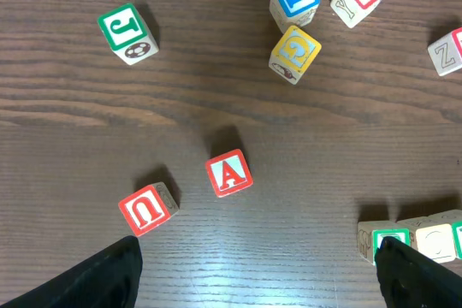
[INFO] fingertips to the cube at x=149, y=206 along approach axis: 0.101 metres.
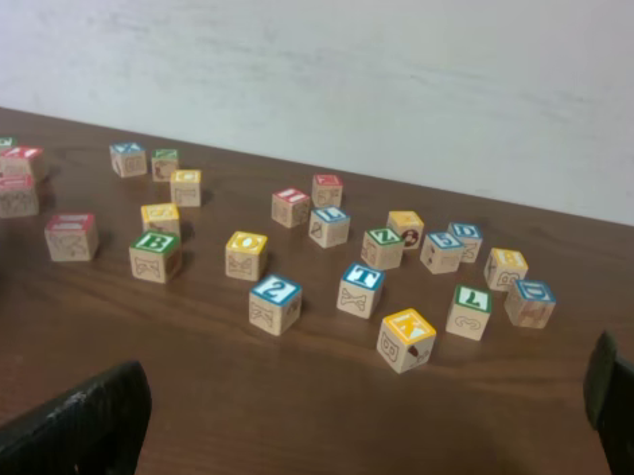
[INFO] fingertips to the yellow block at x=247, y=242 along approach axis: 0.270 metres.
